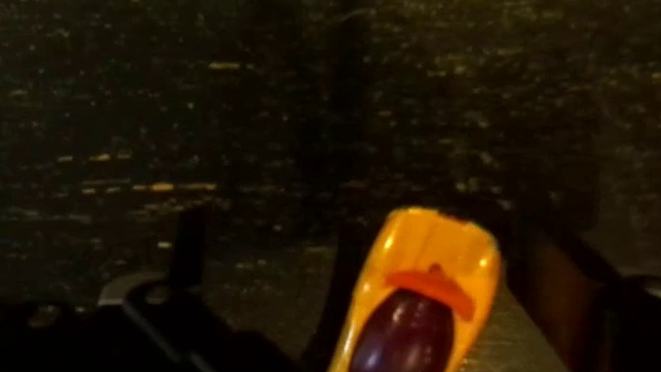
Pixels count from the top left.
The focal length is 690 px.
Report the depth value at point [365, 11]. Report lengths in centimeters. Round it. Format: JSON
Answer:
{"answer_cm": 17}
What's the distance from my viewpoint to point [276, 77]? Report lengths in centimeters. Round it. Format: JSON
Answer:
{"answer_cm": 18}
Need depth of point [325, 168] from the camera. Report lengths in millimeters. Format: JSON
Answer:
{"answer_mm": 179}
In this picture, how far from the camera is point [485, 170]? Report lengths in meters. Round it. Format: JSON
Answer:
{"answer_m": 0.18}
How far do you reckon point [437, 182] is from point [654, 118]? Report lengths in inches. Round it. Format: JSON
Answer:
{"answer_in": 2}
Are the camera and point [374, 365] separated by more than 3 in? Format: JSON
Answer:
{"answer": true}
